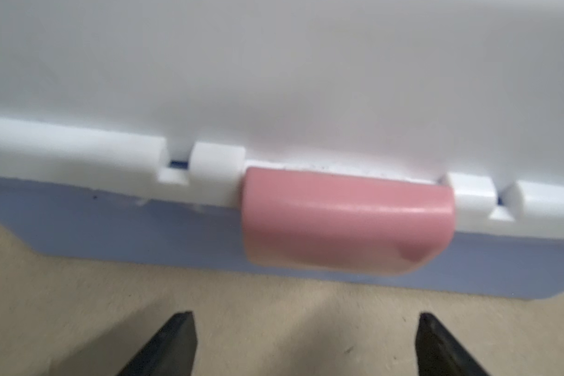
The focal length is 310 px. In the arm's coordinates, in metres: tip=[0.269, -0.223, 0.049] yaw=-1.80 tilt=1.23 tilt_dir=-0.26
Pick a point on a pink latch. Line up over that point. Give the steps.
Pink latch: pixel (347, 221)
Going straight down, the gripper lands at: (291, 362)
Offset right in the picture ≈ 0.006 m
Offset up in the picture ≈ 0.010 m
Picture right, in the arm's axes = (cos(yaw), sin(yaw)) = (cos(-1.80), sin(-1.80)) = (-0.227, -0.974)
Picture up, in the arm's axes = (-sin(yaw), cos(yaw)) = (0.974, -0.227)
Move = offset right · picture right + offset up · picture up = 0.006 · (-0.227, -0.974) + 0.010 · (0.974, -0.227) = (0.008, -0.008) m
Target = tip + move = (0.269, -0.223) + (0.008, -0.008) = (0.277, -0.231) m
Distance to move = √(0.008² + (-0.008)²) = 0.011 m
Lined up already (within 0.02 m)? 0.011 < 0.02, so yes
